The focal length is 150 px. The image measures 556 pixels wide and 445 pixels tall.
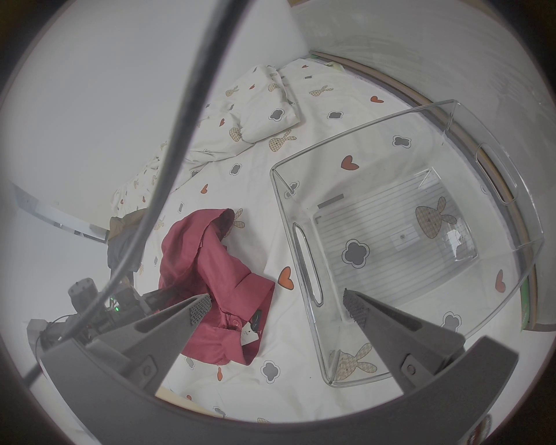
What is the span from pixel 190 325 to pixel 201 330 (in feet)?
0.858

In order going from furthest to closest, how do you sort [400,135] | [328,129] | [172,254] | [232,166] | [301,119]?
1. [232,166]
2. [301,119]
3. [328,129]
4. [172,254]
5. [400,135]

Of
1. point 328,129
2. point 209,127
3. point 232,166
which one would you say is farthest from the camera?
point 209,127

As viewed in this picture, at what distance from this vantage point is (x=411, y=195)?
0.219 meters

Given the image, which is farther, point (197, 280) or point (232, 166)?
point (232, 166)

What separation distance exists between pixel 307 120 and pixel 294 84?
1.040ft

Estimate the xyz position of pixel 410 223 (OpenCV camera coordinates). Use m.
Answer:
(0.231, 0.002, 0.208)

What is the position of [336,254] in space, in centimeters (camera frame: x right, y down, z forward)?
(10.2, 5.5, 25.0)

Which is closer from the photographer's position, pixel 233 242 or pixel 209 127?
pixel 233 242

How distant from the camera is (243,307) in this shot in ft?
0.764

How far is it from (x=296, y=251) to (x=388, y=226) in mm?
200

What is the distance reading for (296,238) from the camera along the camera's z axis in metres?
0.143

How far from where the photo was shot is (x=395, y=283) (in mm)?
193

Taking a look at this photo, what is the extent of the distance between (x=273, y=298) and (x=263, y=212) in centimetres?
18.5

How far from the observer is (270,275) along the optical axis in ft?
0.925

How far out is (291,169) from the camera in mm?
177

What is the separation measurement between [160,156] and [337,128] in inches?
41.15

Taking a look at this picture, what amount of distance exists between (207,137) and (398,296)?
716 millimetres

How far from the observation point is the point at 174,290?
0.883 ft

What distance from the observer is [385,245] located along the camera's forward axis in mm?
219

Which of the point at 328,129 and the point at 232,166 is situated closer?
the point at 328,129

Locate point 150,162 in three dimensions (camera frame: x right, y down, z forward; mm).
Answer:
(-896, -421, 814)

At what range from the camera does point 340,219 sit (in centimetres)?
26.6
